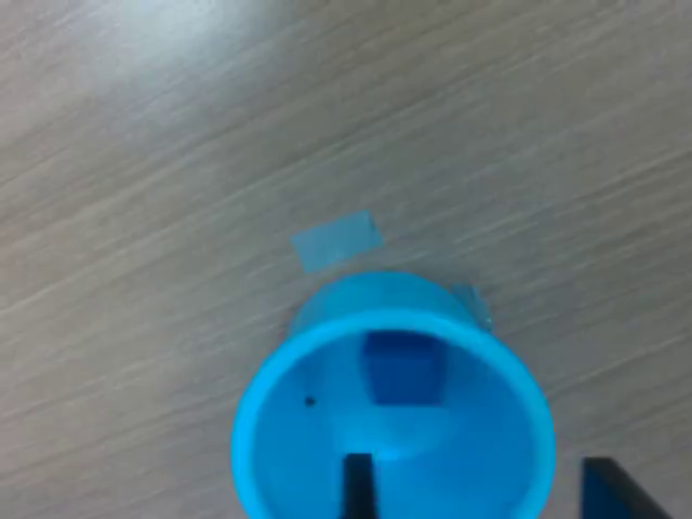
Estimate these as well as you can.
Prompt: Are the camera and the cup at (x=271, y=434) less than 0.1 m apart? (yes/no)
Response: no

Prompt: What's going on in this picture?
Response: A camera looks down on a blue cup holding a dark-blue block, with pieces of blue tape beside it on a greyish-brown wood-grain surface and dark gripper tips at the bottom edge.

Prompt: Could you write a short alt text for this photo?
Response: A blue cup with a darker blue block inside, seen from above on a wood-grain surface.

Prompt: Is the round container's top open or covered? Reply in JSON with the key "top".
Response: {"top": "open"}

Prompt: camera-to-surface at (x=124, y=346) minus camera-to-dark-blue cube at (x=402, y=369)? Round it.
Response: 0.04 m.

